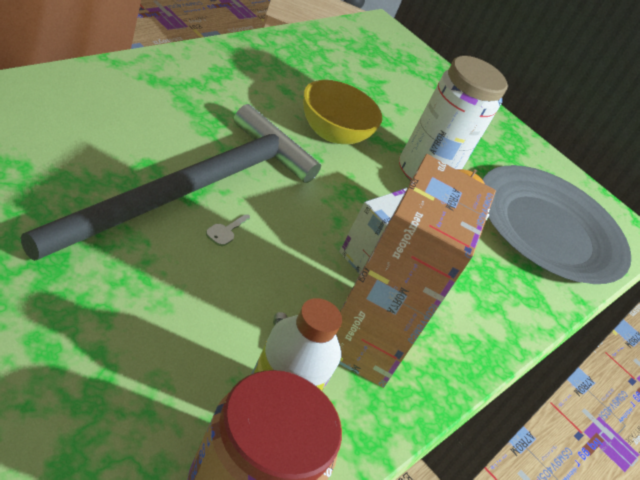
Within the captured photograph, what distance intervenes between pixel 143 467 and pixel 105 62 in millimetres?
497

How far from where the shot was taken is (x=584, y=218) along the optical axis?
965mm

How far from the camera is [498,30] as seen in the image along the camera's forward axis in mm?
1159

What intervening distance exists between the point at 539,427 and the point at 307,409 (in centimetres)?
135.5

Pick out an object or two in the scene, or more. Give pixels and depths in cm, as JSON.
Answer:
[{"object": "hammer", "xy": [175, 186], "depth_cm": 73.0}, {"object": "bowl", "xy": [340, 111], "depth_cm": 94.4}]

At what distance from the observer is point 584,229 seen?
95.4 cm

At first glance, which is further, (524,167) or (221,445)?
(524,167)

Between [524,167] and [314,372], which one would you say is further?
[524,167]

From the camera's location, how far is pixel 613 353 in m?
2.002

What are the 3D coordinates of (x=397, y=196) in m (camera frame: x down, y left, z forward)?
(-0.042, -0.075, 0.756)

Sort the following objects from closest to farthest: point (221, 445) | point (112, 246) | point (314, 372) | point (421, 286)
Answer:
1. point (221, 445)
2. point (314, 372)
3. point (421, 286)
4. point (112, 246)

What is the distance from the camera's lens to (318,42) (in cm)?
107.0

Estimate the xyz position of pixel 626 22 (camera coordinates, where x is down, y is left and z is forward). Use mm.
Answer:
(-288, -406, 1028)

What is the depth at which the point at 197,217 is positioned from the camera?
0.745 metres

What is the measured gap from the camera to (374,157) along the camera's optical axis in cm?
91.8

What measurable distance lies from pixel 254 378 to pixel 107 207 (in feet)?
0.814

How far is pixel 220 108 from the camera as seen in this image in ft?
2.896

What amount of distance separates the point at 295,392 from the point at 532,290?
0.409 meters
